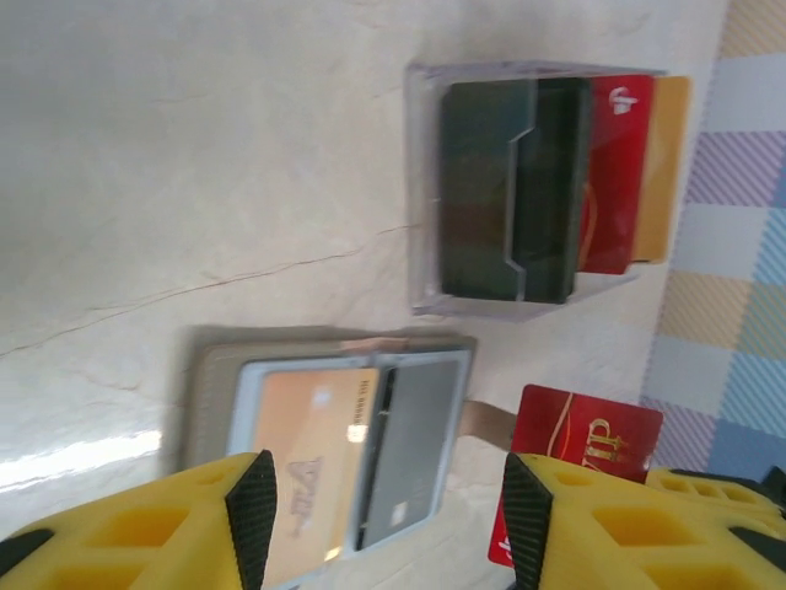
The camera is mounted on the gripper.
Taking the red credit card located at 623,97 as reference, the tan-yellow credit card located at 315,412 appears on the left side in the photo.
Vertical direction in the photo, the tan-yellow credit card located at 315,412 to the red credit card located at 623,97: up.
